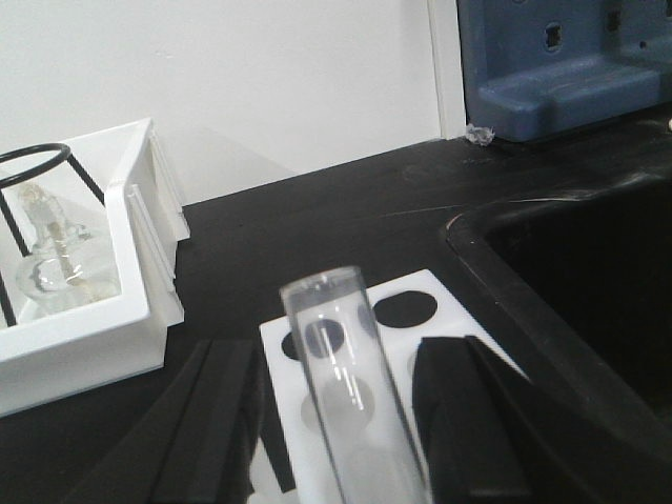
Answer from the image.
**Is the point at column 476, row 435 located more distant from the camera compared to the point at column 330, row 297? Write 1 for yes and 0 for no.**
0

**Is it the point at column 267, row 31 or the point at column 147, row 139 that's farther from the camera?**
point at column 267, row 31

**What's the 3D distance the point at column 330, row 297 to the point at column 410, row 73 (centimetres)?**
49.9

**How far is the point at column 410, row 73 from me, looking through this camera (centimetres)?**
56.5

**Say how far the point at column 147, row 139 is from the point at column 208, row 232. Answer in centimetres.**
11.2

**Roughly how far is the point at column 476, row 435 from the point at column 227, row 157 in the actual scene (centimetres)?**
52.5

